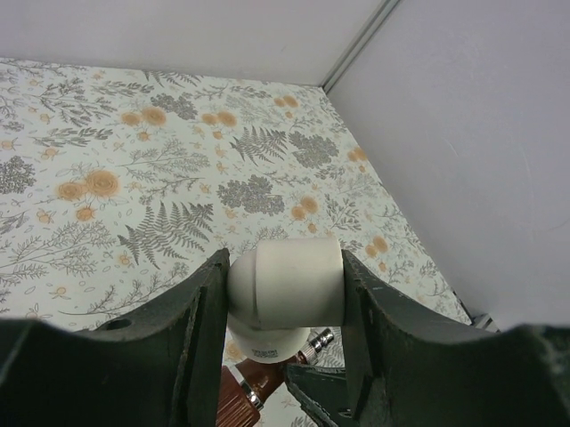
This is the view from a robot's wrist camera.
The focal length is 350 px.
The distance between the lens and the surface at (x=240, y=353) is 46.9 cm.
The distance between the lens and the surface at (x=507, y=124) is 70.4 cm.
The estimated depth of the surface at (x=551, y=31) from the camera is 62.7 cm.
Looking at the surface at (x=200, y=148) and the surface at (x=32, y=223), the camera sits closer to the surface at (x=32, y=223).
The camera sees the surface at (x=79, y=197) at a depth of 46.7 cm.
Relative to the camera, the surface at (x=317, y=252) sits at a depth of 12.7 cm.
